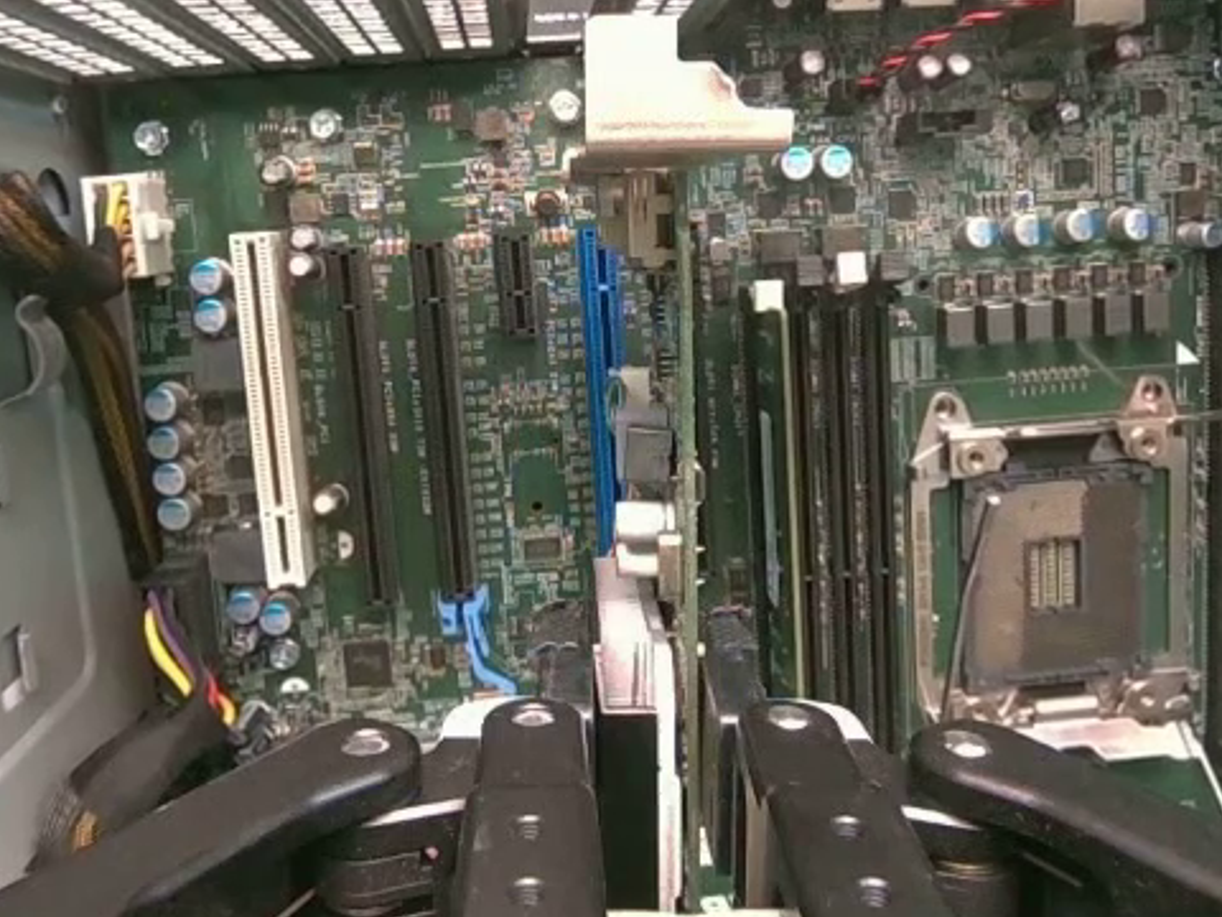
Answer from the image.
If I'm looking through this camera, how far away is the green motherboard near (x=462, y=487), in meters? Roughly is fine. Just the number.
0.25
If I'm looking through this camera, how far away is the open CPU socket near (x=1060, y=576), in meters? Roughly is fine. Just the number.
0.26
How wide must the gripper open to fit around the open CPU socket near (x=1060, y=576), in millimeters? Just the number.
76
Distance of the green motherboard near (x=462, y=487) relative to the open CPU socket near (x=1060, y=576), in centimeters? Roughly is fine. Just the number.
16
